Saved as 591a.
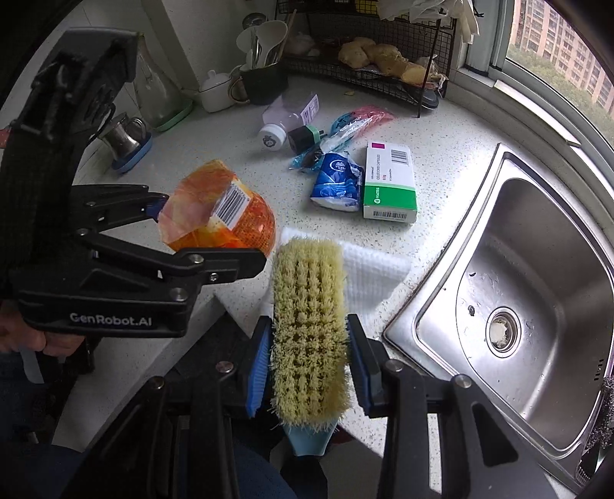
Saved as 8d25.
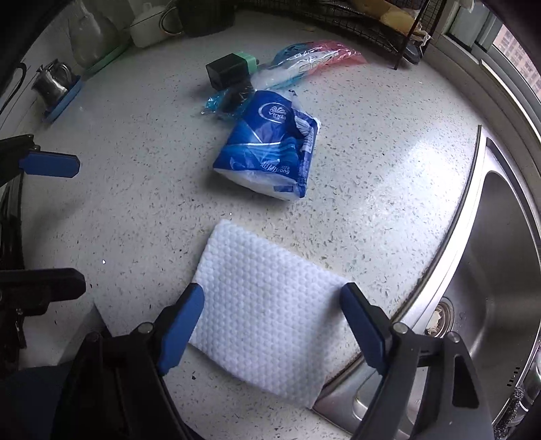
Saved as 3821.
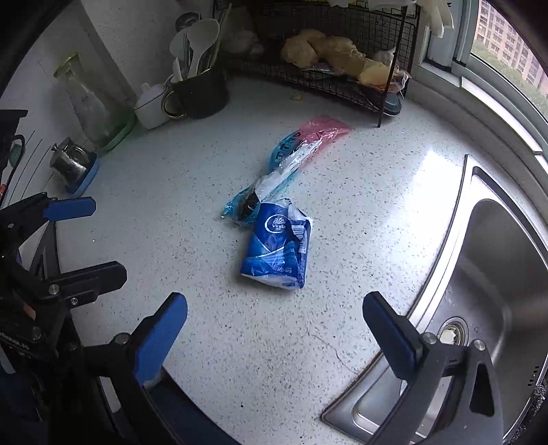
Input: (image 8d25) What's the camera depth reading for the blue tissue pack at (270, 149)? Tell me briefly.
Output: Looks like 113 mm.
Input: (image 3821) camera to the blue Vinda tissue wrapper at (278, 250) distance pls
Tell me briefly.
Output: Looks like 175 mm.
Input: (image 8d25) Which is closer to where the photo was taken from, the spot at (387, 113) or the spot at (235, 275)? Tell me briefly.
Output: The spot at (235, 275), it seems.
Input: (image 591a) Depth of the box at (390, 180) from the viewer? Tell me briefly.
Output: Maybe 231 mm.
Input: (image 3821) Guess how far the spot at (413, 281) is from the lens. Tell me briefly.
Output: 166 mm, roughly.
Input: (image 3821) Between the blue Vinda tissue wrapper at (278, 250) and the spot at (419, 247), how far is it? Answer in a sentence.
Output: My estimate is 149 mm.
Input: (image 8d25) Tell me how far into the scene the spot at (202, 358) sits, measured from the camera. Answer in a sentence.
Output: The depth is 104 mm.
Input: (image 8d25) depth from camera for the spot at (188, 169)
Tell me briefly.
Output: 133 mm.
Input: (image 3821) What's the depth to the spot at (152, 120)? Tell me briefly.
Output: Estimated at 288 mm.
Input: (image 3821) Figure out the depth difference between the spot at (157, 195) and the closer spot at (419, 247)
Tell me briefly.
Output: Close to 67 mm.
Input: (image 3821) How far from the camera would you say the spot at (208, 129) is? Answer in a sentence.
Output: I'd say 288 mm.
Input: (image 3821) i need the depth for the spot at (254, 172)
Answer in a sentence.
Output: The depth is 238 mm.
